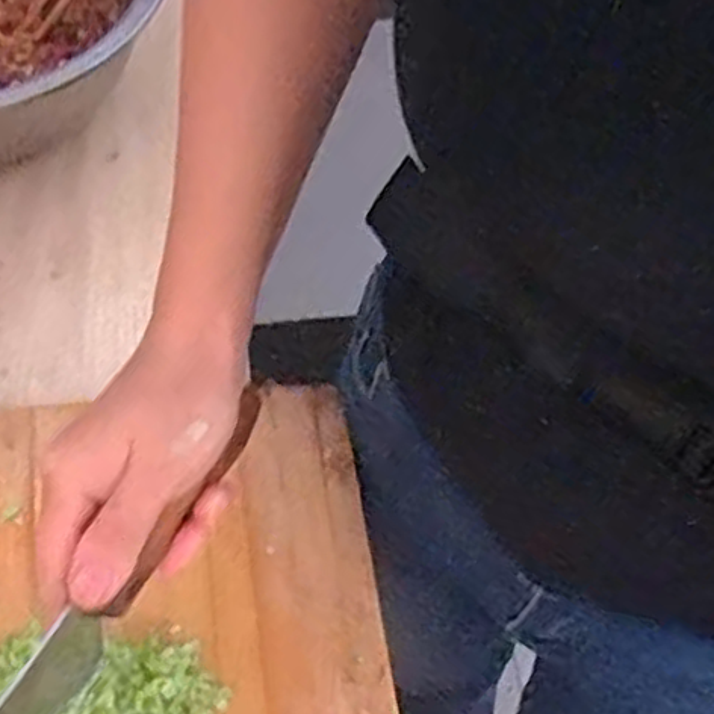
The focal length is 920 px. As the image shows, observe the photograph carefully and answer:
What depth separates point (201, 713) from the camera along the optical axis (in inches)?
15.95

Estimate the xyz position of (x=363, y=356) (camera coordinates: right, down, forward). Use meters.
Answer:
(0.002, 0.001, 0.453)

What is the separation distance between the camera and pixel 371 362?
44.8 centimetres

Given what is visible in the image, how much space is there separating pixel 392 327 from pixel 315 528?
11.6cm

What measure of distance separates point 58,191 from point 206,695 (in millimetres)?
355

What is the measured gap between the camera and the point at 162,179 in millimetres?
610

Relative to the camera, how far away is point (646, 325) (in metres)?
0.409

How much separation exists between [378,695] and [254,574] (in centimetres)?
8.6

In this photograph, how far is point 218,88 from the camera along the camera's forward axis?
361 millimetres

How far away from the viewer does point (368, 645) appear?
44.3 centimetres

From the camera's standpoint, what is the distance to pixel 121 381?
0.338 metres

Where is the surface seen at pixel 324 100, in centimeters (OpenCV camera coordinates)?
(-1.5, -9.9, 38.1)

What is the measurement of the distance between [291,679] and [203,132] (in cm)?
25.1

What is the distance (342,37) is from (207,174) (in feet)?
0.246

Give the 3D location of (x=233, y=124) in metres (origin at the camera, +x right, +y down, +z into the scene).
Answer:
(-0.048, -0.086, 0.358)

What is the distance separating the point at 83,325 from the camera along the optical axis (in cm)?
54.9

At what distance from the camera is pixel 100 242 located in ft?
1.915
